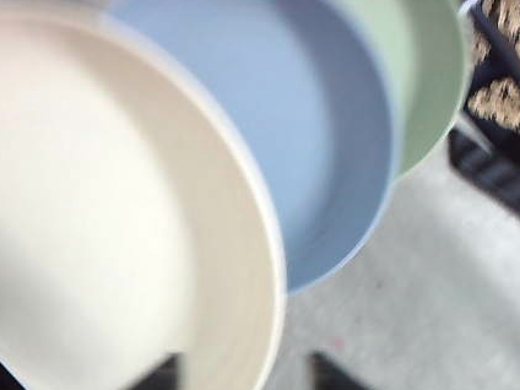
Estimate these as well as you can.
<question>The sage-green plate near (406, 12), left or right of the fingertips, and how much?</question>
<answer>From here, 11.8 centimeters right.</answer>
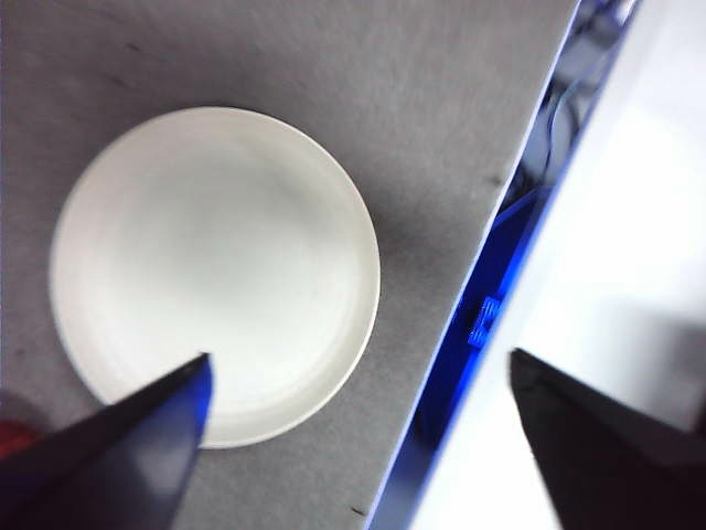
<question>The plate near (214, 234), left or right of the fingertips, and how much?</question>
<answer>From here, 9.1 centimeters left.</answer>
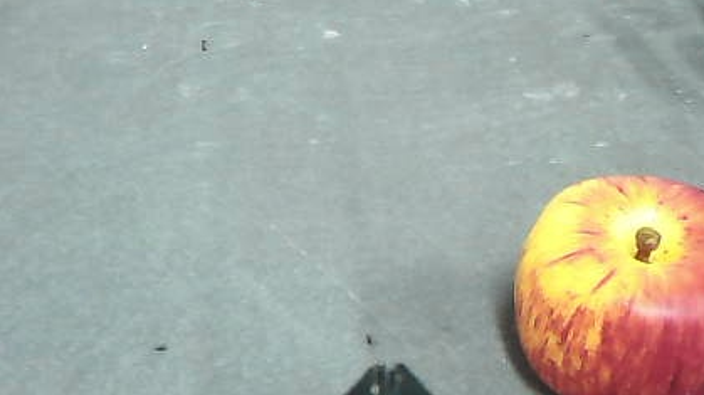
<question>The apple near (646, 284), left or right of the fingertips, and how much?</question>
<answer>From here, 7.0 centimeters right.</answer>
